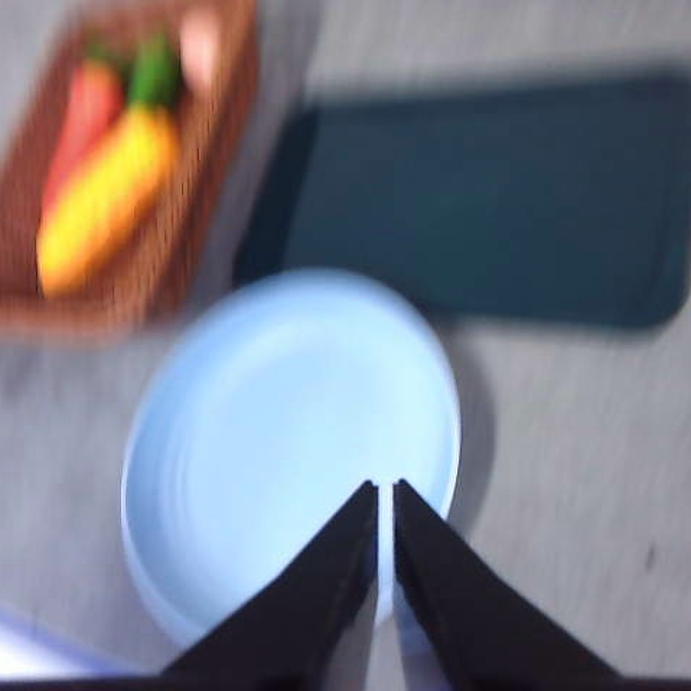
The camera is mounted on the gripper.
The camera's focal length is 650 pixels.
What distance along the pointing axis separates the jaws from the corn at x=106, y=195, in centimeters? 35.3 centimeters
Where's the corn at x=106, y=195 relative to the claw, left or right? left
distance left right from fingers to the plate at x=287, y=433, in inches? 2.1 inches to the left
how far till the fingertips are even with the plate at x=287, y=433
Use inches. 8.7 inches
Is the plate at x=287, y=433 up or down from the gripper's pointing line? down
